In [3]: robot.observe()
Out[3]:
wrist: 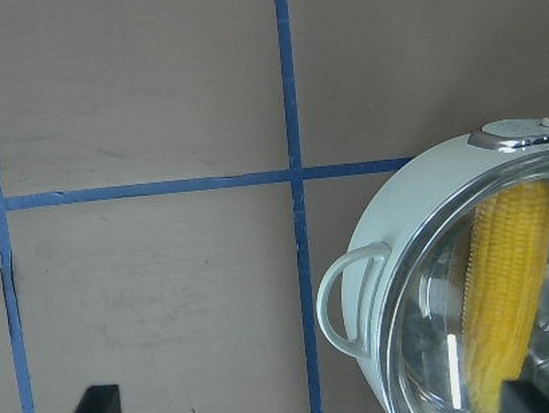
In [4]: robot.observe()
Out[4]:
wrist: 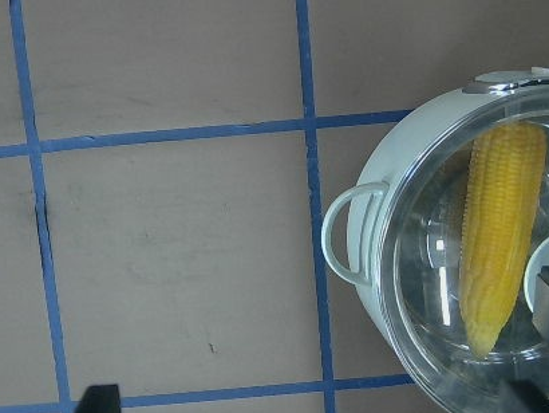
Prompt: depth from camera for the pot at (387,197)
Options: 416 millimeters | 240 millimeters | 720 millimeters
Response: 416 millimeters

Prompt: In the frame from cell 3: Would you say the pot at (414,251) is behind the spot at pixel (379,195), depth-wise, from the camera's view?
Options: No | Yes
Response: No

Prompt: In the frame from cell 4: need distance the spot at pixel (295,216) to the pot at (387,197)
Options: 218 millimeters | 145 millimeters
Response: 145 millimeters

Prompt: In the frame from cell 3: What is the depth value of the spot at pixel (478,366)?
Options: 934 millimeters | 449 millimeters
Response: 449 millimeters

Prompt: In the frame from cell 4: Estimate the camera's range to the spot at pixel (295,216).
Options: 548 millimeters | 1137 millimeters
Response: 548 millimeters

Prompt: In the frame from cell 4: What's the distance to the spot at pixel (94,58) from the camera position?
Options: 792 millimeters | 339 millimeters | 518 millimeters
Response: 518 millimeters

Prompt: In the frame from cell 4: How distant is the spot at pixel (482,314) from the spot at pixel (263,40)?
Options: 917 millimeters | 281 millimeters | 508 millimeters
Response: 281 millimeters

